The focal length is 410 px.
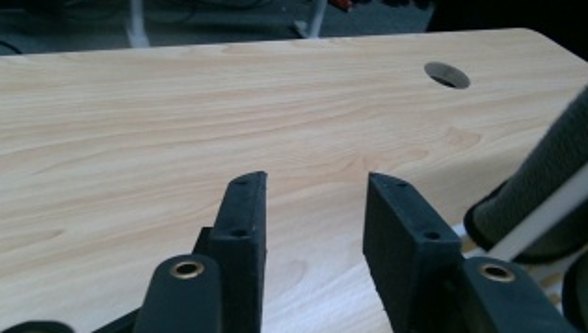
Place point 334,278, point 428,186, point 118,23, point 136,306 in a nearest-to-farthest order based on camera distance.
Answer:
point 136,306
point 334,278
point 428,186
point 118,23

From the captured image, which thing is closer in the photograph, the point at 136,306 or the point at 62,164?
the point at 136,306

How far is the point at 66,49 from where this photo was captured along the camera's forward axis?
140.2 centimetres

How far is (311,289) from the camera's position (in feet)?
0.70

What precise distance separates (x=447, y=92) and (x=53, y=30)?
1544 mm

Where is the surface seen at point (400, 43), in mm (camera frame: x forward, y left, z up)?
(463, -119, 137)

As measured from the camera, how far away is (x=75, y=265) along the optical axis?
0.636ft

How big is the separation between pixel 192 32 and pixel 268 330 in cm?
164.7

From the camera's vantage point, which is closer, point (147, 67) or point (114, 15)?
point (147, 67)

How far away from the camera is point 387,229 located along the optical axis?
85mm

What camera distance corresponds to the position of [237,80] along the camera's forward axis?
34.2 centimetres

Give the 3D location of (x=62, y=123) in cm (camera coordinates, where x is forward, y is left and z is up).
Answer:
(26.2, 15.4, 2.8)

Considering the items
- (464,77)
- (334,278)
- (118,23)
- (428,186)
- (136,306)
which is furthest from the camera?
(118,23)

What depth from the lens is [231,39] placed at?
169.2cm

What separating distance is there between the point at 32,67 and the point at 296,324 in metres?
0.27

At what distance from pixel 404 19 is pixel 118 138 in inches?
91.49

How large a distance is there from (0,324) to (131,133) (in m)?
0.14

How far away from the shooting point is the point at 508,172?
332 millimetres

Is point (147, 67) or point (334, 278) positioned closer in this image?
point (334, 278)

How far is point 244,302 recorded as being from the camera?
0.07 meters

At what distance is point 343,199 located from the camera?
0.27 m

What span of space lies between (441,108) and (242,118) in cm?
19.0

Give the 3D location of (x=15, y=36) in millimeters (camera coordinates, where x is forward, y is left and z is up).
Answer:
(1391, 978, 457)
